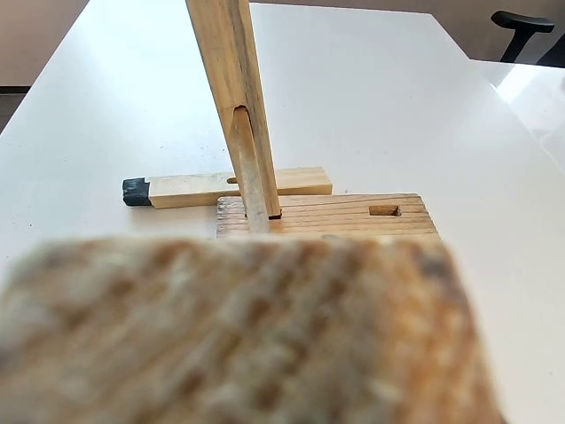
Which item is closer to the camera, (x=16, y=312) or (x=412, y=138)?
(x=16, y=312)

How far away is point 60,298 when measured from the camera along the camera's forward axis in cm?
9.2

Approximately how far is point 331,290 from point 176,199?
0.250 metres

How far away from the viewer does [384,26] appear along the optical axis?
24.39 inches

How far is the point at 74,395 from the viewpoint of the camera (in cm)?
6.5

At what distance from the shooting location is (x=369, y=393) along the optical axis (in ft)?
0.245

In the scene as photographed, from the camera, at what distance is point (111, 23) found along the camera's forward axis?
52.9 centimetres

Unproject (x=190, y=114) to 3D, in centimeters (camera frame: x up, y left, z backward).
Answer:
(14.0, 13.3, -39.6)

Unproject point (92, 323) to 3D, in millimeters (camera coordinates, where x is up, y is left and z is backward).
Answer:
(-33, 57, -78)

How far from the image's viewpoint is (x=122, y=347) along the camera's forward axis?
7.1 cm

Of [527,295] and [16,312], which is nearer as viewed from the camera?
[16,312]

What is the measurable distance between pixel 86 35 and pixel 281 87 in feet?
1.228

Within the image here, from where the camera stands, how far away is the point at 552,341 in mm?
262

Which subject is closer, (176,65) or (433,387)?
(433,387)

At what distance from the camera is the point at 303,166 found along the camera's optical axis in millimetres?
363

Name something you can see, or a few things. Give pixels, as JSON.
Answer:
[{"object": "upright leg", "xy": [231, 98]}, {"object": "seat board", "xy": [371, 216]}]

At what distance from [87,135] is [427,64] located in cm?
59.5

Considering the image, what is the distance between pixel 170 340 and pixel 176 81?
46.3cm
